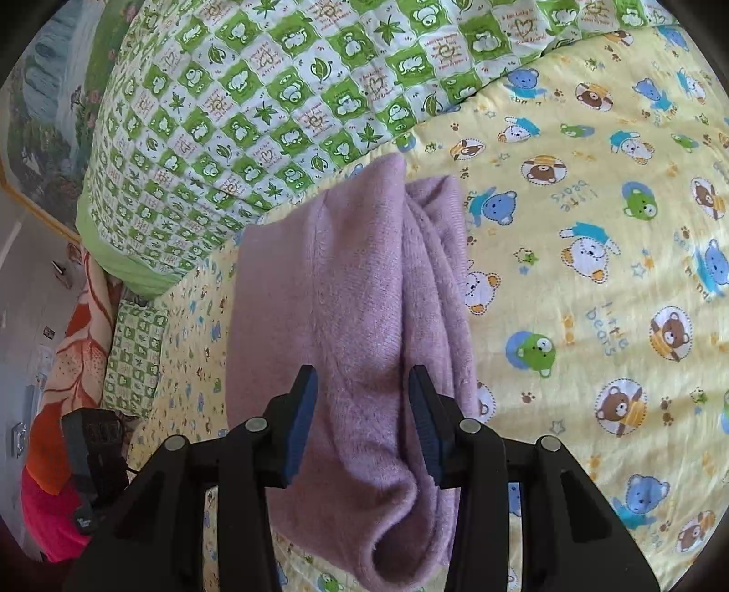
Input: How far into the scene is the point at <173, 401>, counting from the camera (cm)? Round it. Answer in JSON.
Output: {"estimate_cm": 48}
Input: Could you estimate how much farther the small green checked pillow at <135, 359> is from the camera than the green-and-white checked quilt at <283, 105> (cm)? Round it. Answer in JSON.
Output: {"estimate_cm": 35}
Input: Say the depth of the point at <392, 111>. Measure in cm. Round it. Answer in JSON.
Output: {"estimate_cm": 23}
